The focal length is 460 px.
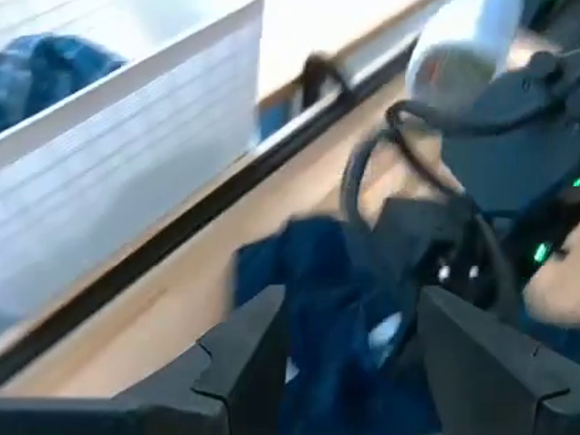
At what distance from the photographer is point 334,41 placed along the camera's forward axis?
0.697 metres

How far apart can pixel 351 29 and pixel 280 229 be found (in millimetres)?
379

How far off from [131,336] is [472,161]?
0.367 m

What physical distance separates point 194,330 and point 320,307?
0.127 meters

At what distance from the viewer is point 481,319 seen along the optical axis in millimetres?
84

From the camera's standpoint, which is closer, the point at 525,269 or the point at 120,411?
the point at 120,411

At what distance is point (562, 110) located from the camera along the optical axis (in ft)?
0.624

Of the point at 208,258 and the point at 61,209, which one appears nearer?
the point at 61,209

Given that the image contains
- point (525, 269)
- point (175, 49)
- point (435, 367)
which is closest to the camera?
point (435, 367)

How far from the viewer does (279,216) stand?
1.735ft

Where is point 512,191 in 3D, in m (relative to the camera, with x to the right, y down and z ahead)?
(0.099, -0.012, 0.200)

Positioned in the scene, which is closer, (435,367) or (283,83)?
(435,367)

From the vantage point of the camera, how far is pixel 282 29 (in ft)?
2.326

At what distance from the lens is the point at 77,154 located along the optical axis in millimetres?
367

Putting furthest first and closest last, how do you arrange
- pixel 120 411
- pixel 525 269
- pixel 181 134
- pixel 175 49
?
pixel 181 134 > pixel 175 49 > pixel 525 269 > pixel 120 411

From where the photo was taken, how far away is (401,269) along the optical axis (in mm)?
258

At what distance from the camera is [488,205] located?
0.206 metres

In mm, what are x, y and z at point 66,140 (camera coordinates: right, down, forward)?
(-165, -57, 350)

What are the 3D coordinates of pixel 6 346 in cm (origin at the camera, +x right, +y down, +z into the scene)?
(-26.4, 12.0, 43.8)

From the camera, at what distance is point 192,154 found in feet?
1.595

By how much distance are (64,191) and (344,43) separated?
475mm

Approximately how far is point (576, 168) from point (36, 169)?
1.138ft

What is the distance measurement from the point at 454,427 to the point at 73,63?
17.77 inches
